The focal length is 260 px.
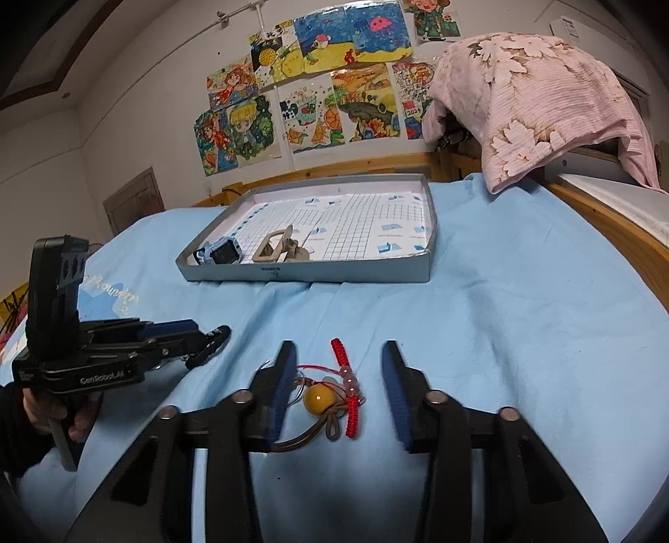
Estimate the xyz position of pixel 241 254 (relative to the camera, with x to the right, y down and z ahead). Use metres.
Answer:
(-0.132, -0.038, 0.339)

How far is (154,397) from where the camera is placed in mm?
162

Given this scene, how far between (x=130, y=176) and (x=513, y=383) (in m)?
2.218

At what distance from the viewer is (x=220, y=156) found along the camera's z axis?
1172mm

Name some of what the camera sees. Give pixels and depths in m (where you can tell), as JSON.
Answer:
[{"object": "tray", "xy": [310, 274], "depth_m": 0.260}, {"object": "wooden bed rail", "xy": [606, 226]}, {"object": "yellow bead", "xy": [317, 400], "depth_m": 0.125}, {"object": "pink floral cloth", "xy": [540, 100]}, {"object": "watch", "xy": [220, 253], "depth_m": 0.312}]

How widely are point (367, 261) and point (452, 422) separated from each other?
0.181m

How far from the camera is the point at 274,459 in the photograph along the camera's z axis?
10.9 cm

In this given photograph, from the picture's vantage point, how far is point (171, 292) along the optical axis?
321 mm

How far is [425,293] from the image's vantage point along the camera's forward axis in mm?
203

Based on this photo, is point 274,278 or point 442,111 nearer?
point 274,278

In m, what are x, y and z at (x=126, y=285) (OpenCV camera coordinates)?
(-0.366, 0.007, 0.338)

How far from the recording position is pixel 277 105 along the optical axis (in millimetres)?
987

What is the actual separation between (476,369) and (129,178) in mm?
2208

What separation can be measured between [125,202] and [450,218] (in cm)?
225.8

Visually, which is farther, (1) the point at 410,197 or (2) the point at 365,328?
(1) the point at 410,197

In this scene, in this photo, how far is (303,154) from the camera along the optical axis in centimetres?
110.4

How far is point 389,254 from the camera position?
11.04 inches
